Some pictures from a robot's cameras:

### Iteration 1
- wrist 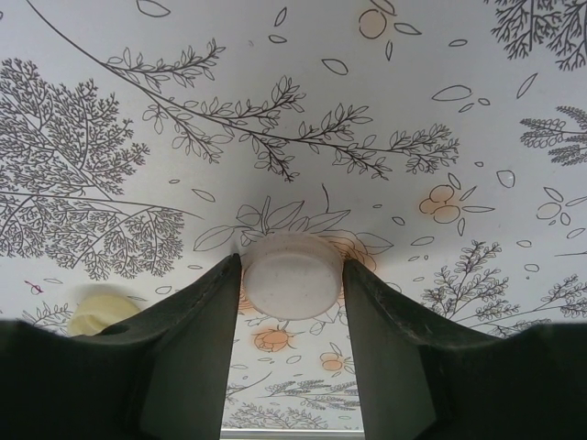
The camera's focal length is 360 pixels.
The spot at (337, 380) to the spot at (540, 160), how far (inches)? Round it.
6 in.
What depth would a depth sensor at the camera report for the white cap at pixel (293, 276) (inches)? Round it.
6 in.

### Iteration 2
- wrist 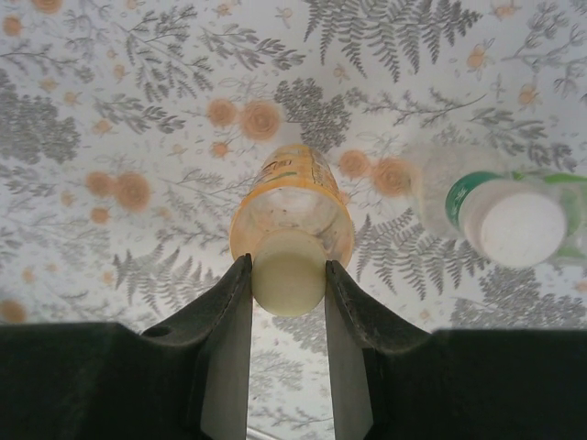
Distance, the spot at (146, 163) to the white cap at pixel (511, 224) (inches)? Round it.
14 in.
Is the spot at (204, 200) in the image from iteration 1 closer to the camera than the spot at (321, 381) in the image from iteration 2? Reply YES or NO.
YES.
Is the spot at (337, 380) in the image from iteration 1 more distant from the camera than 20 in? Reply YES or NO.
NO.
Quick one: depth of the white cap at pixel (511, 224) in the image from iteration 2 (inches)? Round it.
7 in.
